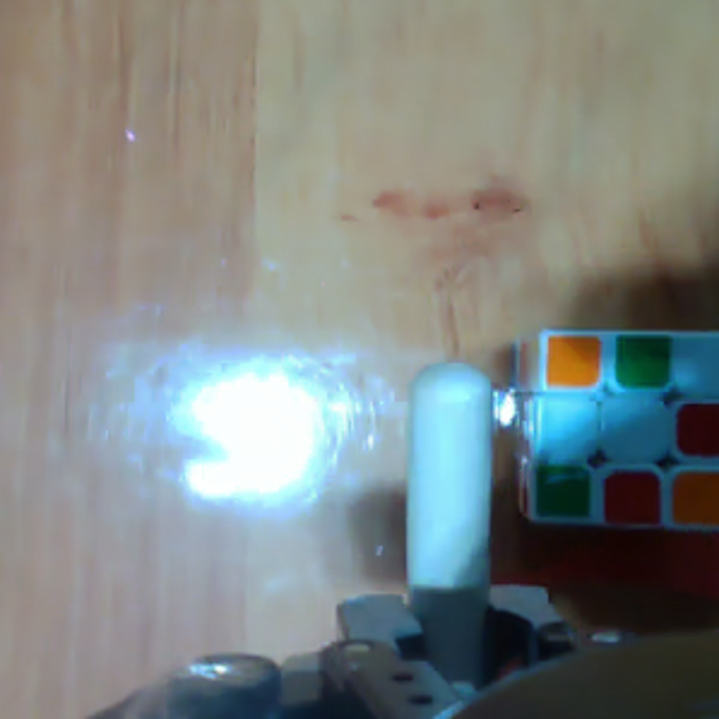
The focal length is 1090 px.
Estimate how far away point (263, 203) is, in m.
0.374
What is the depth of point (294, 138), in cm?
37.3
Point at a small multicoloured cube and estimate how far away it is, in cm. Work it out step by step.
Position in the image: (628, 393)
Endpoints: (630, 333), (630, 527)
Apparent size = 527 − 333 = 194 px
Actual size ≈ 5.4 cm
Distance from the camera = focal length × actual size ÷ apparent size = 1090 × 5.4 ÷ 194 = 30.3 cm
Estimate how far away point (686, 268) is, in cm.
35.7
